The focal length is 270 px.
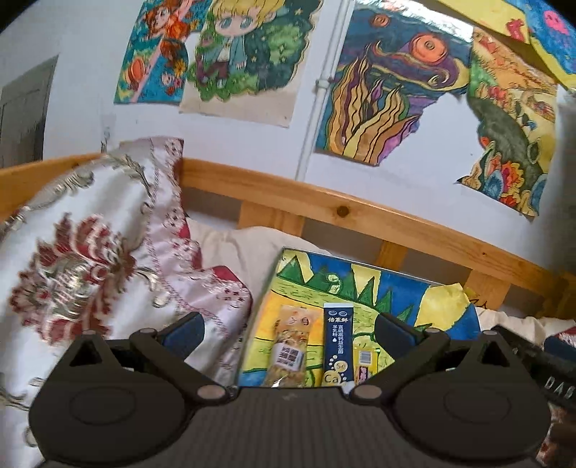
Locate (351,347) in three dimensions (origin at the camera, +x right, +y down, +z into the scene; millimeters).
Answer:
(79, 125, 322)

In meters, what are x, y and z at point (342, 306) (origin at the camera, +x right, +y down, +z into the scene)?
(0.080, 0.085, 0.388)

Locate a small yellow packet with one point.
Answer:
[365, 364]

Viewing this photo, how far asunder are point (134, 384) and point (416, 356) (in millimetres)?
83

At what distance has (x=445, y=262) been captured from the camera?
0.423 meters

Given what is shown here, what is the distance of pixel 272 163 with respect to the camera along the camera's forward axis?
496 millimetres

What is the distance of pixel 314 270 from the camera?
43.1 cm

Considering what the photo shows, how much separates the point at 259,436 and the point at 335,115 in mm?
494

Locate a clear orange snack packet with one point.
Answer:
[290, 349]

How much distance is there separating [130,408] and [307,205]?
41.8 centimetres

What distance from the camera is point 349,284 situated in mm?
424

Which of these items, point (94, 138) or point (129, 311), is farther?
point (94, 138)

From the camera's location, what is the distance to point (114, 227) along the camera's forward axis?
269 mm

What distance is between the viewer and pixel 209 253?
0.382 meters

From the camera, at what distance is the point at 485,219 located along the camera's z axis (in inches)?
17.13

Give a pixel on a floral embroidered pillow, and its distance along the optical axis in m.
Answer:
(83, 259), 0.229 m

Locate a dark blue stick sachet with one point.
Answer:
(337,342)

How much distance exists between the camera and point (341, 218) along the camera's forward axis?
0.437 metres

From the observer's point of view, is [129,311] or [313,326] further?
[313,326]

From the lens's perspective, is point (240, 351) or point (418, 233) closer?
point (240, 351)

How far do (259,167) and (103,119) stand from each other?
500mm

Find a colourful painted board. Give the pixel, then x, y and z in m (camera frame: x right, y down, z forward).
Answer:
[392, 288], at (0.175, 0.065, 0.425)
